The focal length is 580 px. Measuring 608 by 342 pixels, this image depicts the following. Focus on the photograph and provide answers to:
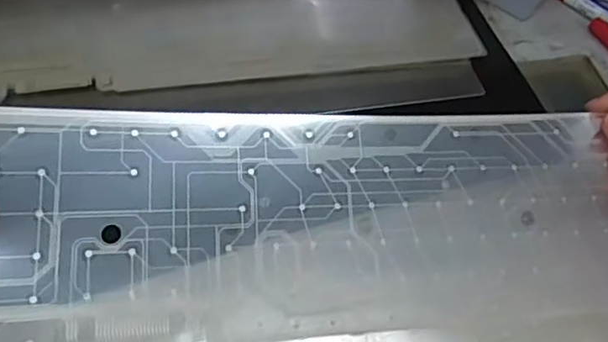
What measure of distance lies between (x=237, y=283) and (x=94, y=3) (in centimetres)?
26.2

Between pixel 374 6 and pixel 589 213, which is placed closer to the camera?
pixel 589 213

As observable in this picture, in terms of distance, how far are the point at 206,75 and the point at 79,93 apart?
85 mm

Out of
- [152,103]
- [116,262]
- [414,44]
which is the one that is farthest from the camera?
[414,44]

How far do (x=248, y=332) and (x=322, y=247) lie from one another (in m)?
0.054

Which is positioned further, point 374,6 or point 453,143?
point 374,6

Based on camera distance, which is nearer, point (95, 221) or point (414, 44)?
point (95, 221)

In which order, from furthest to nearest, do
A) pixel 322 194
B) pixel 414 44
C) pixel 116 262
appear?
pixel 414 44 → pixel 322 194 → pixel 116 262

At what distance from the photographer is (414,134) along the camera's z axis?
31.5 cm

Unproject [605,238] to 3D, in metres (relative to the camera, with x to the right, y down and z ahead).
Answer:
(0.171, 0.037, 0.324)

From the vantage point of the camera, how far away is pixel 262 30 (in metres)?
0.429

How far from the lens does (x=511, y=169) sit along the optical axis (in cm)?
32.1

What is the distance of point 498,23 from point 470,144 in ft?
0.701

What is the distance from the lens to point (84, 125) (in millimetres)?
278

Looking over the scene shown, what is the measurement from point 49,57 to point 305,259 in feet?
0.781

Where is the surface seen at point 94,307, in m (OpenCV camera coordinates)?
(-0.093, 0.060, 0.265)

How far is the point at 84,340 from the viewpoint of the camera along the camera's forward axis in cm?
26.2

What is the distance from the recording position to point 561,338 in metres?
0.303

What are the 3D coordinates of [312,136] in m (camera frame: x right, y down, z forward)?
(0.005, -0.019, 0.305)

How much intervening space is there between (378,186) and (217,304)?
0.101 meters

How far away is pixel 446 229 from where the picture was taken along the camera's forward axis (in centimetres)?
31.1

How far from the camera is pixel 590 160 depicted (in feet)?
1.075

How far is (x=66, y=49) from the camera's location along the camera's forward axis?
403 mm
